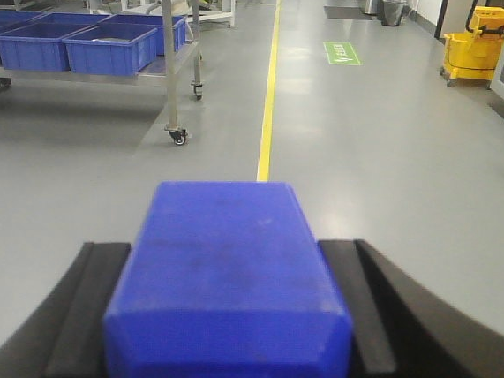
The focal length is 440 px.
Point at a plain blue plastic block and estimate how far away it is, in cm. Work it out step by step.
Pixel: (227, 293)
Edge pixels: (119, 280), (333, 280)
Span in the image = 333 - 119 = 214 px
Real span: about 3.9 cm
Depth = focal length * real span / span in the image = 440 * 3.9 / 214 = 8.0 cm
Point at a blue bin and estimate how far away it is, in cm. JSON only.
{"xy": [113, 49], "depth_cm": 206.7}
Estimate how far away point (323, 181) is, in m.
2.03
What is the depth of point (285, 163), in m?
2.17
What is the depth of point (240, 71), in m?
3.47
